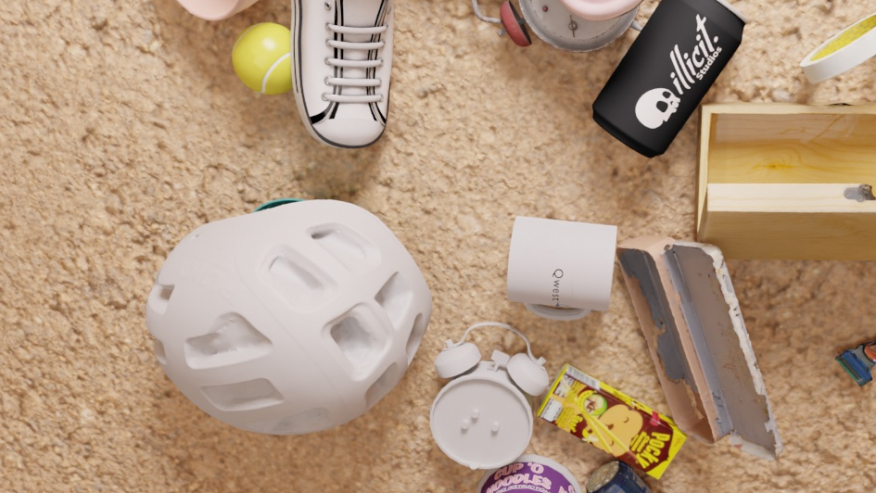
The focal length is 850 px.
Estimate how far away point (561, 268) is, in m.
0.794
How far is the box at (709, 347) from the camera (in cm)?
80.7
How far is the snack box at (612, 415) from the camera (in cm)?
89.9
